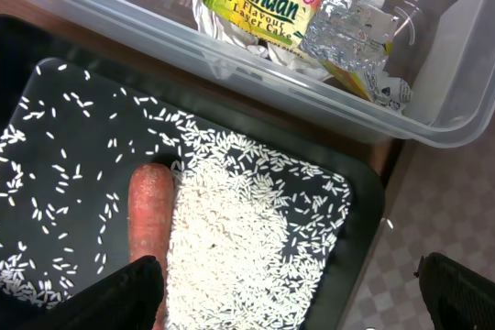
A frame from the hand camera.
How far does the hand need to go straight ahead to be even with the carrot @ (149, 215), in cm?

8 centimetres

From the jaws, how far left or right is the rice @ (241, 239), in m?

0.03 metres to the left

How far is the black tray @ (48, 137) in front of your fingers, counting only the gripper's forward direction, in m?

0.13 metres

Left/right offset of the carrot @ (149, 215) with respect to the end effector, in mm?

86 millimetres to the left

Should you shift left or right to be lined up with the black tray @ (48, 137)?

Left

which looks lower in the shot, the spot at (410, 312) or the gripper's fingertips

The spot at (410, 312)

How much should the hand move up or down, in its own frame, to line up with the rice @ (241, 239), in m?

0.07 metres down

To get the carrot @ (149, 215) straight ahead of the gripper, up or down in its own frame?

Down

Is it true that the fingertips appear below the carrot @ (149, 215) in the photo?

Yes

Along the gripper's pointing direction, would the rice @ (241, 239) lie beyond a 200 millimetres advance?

No

